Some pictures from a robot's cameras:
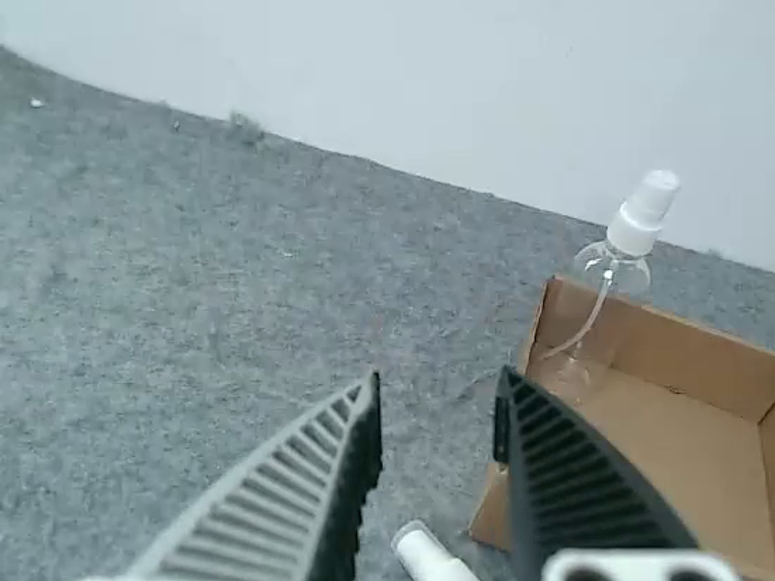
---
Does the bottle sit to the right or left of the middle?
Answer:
right
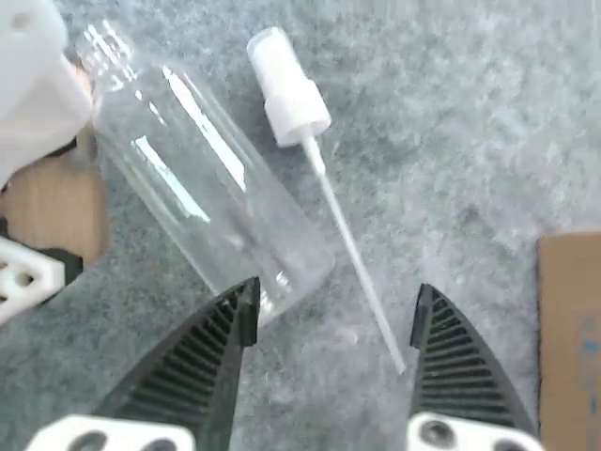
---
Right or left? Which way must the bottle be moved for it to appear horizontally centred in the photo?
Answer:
right
